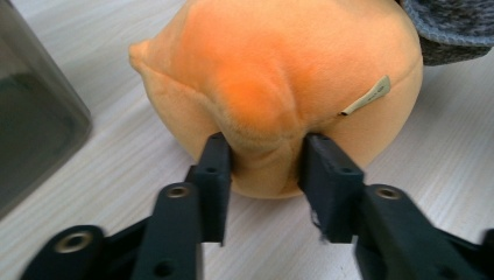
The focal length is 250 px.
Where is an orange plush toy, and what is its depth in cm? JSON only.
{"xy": [266, 71], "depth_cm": 8.5}
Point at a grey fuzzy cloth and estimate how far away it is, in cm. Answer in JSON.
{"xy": [453, 22], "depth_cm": 12.9}
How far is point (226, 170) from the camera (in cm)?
7.9
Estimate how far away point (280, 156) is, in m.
0.093
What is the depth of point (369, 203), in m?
0.066
